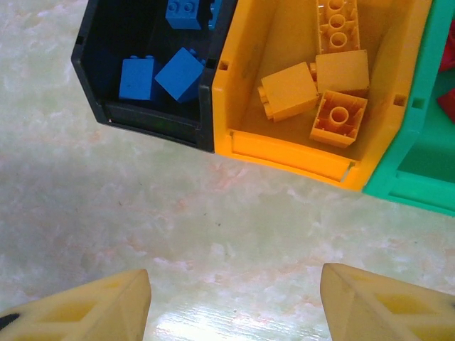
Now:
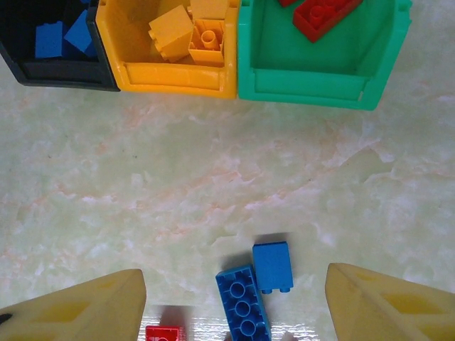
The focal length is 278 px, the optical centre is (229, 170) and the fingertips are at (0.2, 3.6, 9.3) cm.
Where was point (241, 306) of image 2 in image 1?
out of view
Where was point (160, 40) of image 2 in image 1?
[272, 102]
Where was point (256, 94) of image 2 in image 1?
[388, 195]
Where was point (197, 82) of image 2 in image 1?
[315, 167]
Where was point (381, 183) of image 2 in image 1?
out of view
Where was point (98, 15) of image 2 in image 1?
[216, 80]
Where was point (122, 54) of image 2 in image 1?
[230, 121]
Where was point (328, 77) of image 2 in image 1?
out of view
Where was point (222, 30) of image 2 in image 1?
[360, 113]
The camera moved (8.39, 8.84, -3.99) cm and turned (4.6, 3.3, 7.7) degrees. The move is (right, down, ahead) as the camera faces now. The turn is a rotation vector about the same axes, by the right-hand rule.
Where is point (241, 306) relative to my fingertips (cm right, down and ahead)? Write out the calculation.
In image 1: out of view, so can't triangulate
Estimated depth ≈ 24.2 cm
Right of the camera = (x - centre x) × depth / focal length = (241 - 229) × 24.2 / 278 = 1.0 cm
Down from the camera = (y - centre y) × depth / focal length = (306 - 170) × 24.2 / 278 = 11.8 cm
Offset = (right, down, depth) - fingertips = (1.0, 11.8, 24.2) - (0.2, 3.6, 9.3) = (0.8, 8.2, 14.9) cm
Between the fingers? no
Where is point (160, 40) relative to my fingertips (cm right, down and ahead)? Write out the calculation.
In image 1: (272, 102)
Lens distortion: small
With the camera's turn undone = (272, 102) rotated by (-4.6, -3.3, -7.7) degrees = (247, 122)
Shift in x = 247 - 160 = 87 px
Pixels from centre = 247 - 229 = 18 px
Depth = (focal length × move right - pixels from centre × move ahead) / shift = (278 × 8.39 - 18 × (-3.99)) / 87 = (2332.42 - (-71.82)) / 87 = 2404.24 / 87 = 27.6 cm
Right of the camera ≈ -6.9 cm
Down from the camera ≈ -13.1 cm
Offset = (right, down, depth) - fingertips = (-6.9, -13.1, 27.6) - (0.2, 3.6, 9.3) = (-7.1, -16.7, 18.3) cm
Between the fingers? no
